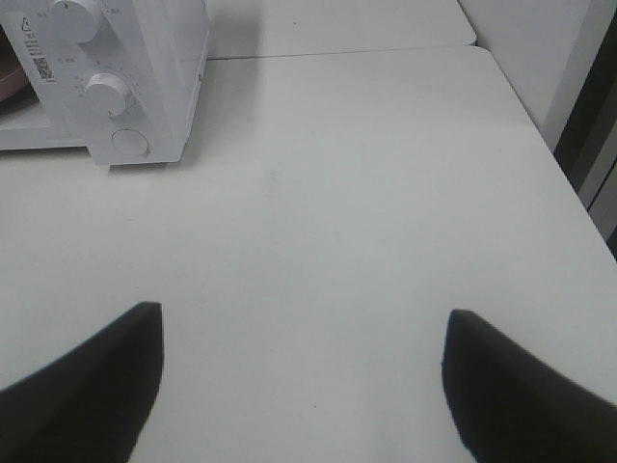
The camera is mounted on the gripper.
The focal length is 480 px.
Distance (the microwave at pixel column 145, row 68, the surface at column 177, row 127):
8.2 cm
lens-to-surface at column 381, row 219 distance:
47.0 cm
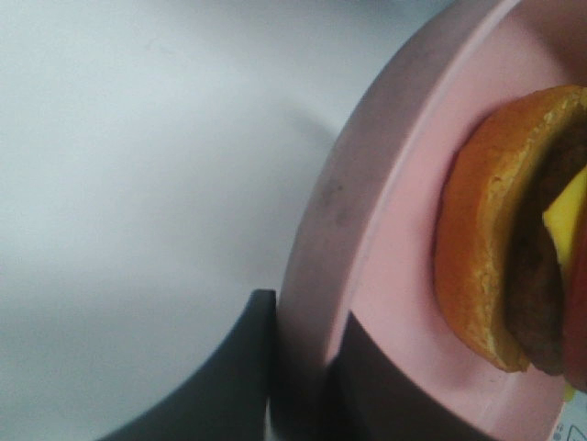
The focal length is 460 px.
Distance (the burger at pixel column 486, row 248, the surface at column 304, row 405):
7.3 cm
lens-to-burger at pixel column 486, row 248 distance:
12.9 cm
